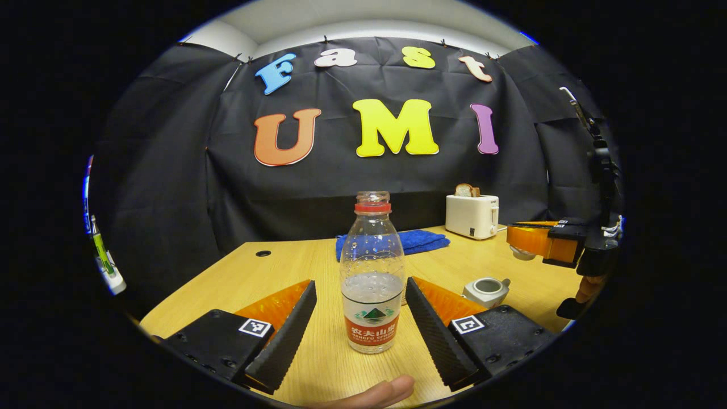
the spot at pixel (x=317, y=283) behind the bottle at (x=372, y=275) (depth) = 20.9 cm
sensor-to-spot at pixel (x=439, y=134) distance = 66.6 cm
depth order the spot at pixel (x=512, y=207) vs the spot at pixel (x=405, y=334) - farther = the spot at pixel (x=512, y=207)
